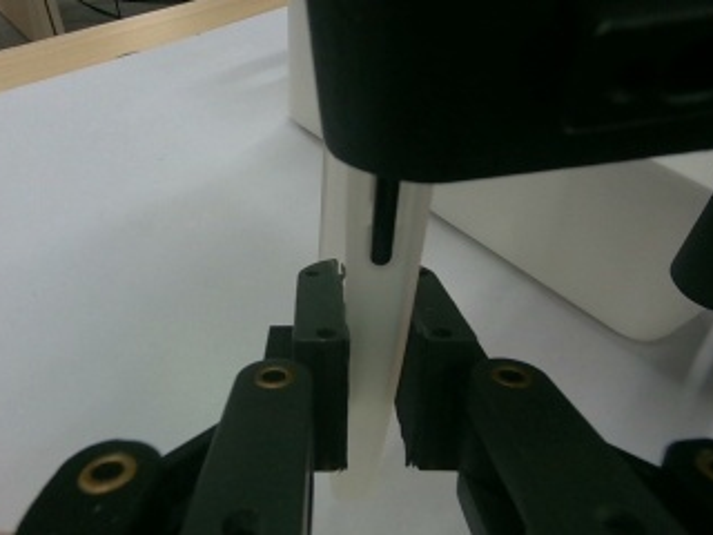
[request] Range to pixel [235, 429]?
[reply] roughly 6.0 cm
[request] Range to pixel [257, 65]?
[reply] roughly 38.6 cm
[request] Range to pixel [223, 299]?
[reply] roughly 23.9 cm
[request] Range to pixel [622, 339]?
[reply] roughly 26.4 cm
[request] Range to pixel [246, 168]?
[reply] roughly 30.4 cm
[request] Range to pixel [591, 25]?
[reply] roughly 4.3 cm
